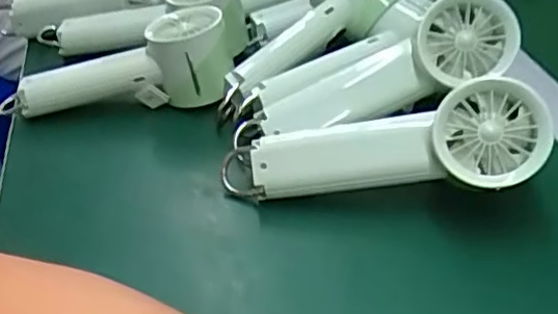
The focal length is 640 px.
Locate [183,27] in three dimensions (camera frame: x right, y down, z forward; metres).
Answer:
(-0.075, -0.102, 0.499)

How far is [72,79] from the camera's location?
534 millimetres

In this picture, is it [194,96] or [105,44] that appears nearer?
[194,96]

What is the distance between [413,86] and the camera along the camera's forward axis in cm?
44.7

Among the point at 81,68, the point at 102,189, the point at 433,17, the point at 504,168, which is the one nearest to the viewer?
the point at 504,168

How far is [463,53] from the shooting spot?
418mm

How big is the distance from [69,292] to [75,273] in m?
0.015

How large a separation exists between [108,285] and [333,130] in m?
0.191

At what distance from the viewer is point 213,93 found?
506mm

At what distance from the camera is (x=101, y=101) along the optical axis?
0.528 m

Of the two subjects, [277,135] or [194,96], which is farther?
[194,96]

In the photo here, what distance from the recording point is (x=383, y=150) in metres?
0.396

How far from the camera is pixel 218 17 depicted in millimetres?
495

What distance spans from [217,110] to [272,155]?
10.3 centimetres

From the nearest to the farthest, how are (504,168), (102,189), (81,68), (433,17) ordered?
(504,168) < (433,17) < (102,189) < (81,68)

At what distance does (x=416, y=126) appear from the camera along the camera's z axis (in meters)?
0.402

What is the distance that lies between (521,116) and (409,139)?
0.062 m

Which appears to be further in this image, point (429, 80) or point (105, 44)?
point (105, 44)

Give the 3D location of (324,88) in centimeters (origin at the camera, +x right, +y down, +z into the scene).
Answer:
(3.1, -4.8, 45.4)

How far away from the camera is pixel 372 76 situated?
43.4cm

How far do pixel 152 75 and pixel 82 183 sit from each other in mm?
102

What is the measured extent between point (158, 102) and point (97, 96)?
0.061 metres

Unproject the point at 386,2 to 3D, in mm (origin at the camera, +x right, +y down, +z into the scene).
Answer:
(81, -118, 503)
